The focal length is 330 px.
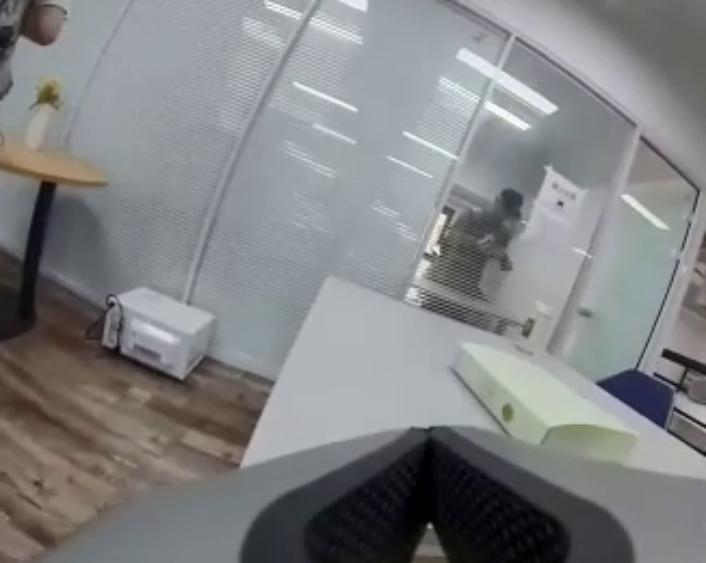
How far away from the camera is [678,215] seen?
168.5 centimetres

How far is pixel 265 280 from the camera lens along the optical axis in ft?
5.531

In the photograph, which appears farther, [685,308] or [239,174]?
[685,308]

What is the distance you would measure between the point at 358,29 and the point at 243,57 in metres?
0.599

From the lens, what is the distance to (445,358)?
0.726m

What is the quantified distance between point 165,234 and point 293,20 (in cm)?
127.0

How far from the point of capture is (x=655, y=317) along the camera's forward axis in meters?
1.821

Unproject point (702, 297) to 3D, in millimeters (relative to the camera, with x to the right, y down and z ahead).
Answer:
(4176, 254, 2595)

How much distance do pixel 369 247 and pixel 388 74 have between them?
90.1cm

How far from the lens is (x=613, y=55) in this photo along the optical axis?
55.60 inches

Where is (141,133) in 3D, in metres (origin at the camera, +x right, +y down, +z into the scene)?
(-1.118, -0.743, 1.517)

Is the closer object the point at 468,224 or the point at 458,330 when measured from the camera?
the point at 458,330

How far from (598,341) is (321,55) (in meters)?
2.468

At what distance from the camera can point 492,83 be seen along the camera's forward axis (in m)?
1.490

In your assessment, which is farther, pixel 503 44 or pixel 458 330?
pixel 503 44

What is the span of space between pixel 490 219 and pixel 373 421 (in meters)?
1.534

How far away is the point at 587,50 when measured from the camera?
4.664ft

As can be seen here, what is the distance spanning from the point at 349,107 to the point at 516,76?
959 millimetres

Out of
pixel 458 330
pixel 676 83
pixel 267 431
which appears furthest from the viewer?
pixel 676 83

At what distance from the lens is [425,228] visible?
1646 mm

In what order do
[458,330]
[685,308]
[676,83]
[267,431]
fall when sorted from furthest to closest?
[685,308], [676,83], [458,330], [267,431]

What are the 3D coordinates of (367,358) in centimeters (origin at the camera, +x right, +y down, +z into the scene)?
(2.4, 13.9, 58.5)

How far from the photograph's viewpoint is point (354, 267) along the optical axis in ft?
5.505
